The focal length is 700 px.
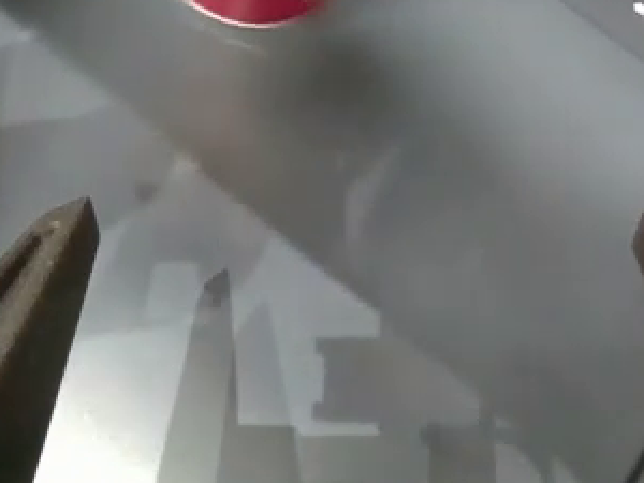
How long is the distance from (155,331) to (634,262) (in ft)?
0.549

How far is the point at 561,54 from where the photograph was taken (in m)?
0.292

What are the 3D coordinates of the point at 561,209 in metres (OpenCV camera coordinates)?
(0.087, -0.012, 0.256)

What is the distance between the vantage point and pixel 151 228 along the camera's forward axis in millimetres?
224

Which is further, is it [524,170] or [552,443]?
[524,170]

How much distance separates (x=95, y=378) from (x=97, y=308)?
0.071 feet

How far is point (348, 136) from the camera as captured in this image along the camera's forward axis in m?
0.253

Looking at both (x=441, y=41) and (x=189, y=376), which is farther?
(x=441, y=41)

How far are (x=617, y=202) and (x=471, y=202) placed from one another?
0.192 ft

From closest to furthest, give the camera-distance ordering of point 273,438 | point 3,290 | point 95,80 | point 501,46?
point 3,290 → point 273,438 → point 95,80 → point 501,46

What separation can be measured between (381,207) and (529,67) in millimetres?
96

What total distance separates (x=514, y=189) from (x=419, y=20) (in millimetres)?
82

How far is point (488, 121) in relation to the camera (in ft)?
0.879

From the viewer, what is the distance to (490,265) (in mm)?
240

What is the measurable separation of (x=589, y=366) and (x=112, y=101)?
0.601ft

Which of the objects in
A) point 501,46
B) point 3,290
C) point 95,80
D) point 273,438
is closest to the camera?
point 3,290

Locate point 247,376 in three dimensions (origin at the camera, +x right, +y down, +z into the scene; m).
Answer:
(-0.022, 0.040, 0.209)

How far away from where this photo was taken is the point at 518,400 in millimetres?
220

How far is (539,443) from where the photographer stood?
21.6 cm

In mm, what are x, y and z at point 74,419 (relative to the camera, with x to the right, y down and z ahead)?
(-69, 50, 196)

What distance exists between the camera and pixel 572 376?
0.228m

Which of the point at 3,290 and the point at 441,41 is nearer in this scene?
the point at 3,290

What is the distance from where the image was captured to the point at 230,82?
25.5cm
